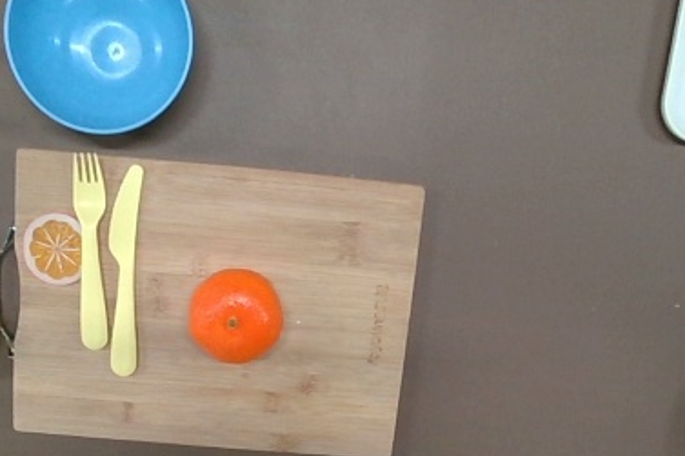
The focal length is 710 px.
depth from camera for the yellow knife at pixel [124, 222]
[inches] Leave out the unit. 22.4
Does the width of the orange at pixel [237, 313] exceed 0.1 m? Nope
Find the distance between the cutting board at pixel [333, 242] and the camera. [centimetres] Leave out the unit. 58.3
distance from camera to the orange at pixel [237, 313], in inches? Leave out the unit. 21.0
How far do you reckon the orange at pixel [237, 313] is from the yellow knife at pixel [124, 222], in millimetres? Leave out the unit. 125
